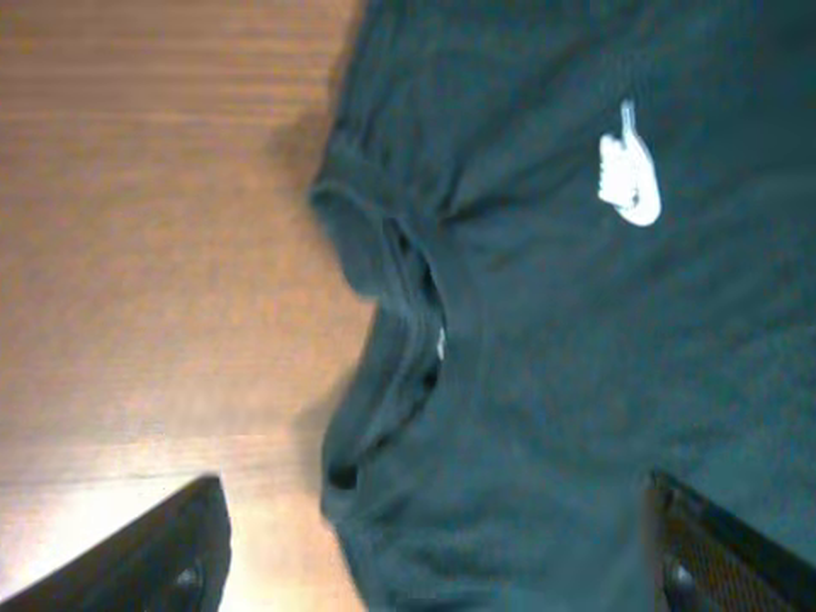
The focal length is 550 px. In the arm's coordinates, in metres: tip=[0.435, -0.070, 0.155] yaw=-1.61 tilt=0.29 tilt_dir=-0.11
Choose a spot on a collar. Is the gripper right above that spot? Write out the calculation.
Collar: at (395, 323)
Where the gripper would land: (430, 324)
Gap right in the picture ≈ -0.016 m
Gap up in the picture ≈ -0.001 m
Picture right, in the arm's axes = (cos(yaw), sin(yaw)) = (cos(-1.61), sin(-1.61)) = (-0.039, -0.999)
Picture up, in the arm's axes = (-sin(yaw), cos(yaw)) = (0.999, -0.039)
Move = gap right × picture right + gap up × picture up = -0.016 × (-0.039, -0.999) + (-0.001) × (0.999, -0.039) = (0.000, 0.016) m
Goal = tip + move = (0.435, -0.070) + (0.000, 0.016) = (0.435, -0.054) m
Length of the move = √(0.000² + 0.016²) = 0.016 m
Lined up (within 0.02 m)? 0.016 < 0.02, so yes
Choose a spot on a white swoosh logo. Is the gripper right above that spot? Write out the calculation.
White swoosh logo: at (629, 165)
Where the gripper would land: (430, 324)
Gap right in the picture ≈ 0.088 m
Gap up in the picture ≈ 0.073 m
Picture right, in the arm's axes = (cos(yaw), sin(yaw)) = (cos(-1.61), sin(-1.61)) = (-0.039, -0.999)
Picture up, in the arm's axes = (-sin(yaw), cos(yaw)) = (0.999, -0.039)
Move = gap right × picture right + gap up × picture up = 0.088 × (-0.039, -0.999) + 0.073 × (0.999, -0.039) = (0.069, -0.091) m
Goal = tip + move = (0.435, -0.070) + (0.069, -0.091) = (0.504, -0.161) m
Length of the move = √(0.069² + (-0.091)²) = 0.114 m
Lined up (within 0.02 m)? 0.114 ≥ 0.02, so no
